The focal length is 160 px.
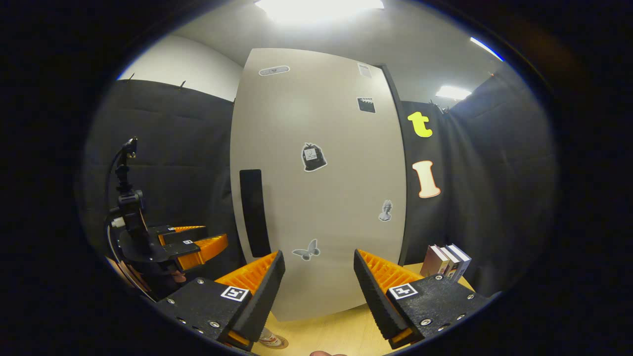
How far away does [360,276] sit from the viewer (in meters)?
0.11

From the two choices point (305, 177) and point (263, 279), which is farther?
point (305, 177)

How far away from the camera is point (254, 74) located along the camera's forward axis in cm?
28.5

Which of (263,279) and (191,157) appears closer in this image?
(263,279)

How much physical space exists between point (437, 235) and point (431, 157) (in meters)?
0.63

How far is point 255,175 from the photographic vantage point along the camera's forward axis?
0.29 m

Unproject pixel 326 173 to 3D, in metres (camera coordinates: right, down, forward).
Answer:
(0.019, -0.018, 0.315)

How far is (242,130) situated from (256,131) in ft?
0.11

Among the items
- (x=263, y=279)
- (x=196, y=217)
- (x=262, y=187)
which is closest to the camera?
(x=263, y=279)

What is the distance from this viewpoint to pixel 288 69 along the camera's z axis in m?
0.29

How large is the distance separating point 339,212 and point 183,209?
67.1cm

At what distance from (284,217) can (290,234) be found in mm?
45

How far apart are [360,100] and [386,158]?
0.17 m

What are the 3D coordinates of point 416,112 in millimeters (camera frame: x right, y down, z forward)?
(875, -686, 1062)

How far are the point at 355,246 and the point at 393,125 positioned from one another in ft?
1.10

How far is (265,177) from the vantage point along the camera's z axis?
0.30 meters

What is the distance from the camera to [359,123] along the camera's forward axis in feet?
1.05

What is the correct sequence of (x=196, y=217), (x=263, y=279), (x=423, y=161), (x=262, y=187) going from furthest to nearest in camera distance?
(x=423, y=161), (x=196, y=217), (x=262, y=187), (x=263, y=279)

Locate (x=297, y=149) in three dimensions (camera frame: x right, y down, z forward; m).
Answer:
(-0.038, -0.074, 0.307)

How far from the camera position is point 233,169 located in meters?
0.29

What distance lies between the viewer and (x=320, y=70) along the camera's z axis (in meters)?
0.31

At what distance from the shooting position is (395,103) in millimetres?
327

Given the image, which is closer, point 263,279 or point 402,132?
point 263,279
